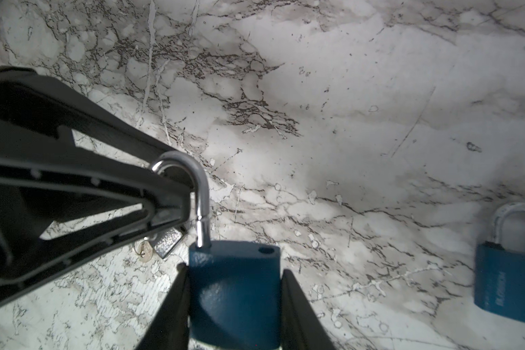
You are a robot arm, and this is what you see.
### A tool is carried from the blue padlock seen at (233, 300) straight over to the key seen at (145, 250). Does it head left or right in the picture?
left

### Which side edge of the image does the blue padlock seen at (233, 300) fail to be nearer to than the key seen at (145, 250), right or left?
left

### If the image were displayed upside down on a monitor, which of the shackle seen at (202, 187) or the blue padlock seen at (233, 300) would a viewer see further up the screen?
the blue padlock

